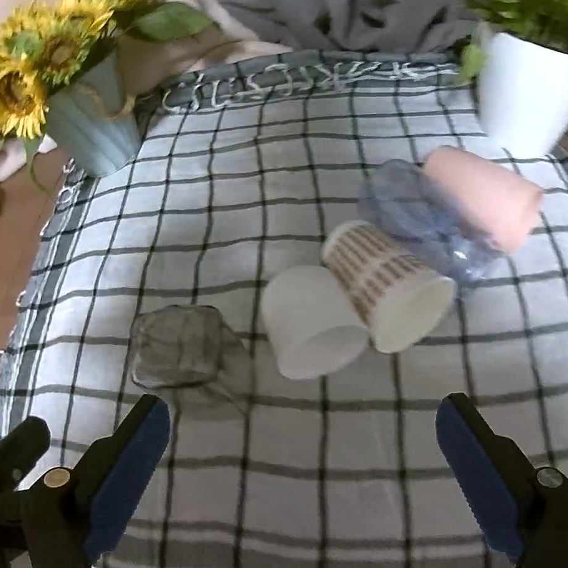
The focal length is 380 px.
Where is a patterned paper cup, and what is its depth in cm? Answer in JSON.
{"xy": [395, 291], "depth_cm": 24.6}
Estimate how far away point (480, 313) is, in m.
0.296
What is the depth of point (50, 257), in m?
0.402
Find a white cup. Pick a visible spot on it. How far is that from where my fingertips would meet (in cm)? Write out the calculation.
Where the fingertips would meet: pixel (305, 399), depth ≈ 12.9 cm
White cup: pixel (315, 331), depth ≈ 23.9 cm
Ahead = object depth - fingertip depth = 23.9 - 12.9 = 11.0 cm
Right of the fingertips ≈ 0.7 cm
Down from the fingertips ≈ -1.3 cm
Distance = sqrt(ahead^2 + right^2 + down^2) = sqrt(11.0^2 + 0.7^2 + (-1.3)^2) = 11.1 cm
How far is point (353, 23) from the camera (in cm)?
43.7
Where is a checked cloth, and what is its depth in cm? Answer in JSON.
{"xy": [326, 497], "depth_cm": 24.2}
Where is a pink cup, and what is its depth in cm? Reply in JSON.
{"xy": [491, 196], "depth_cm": 28.0}
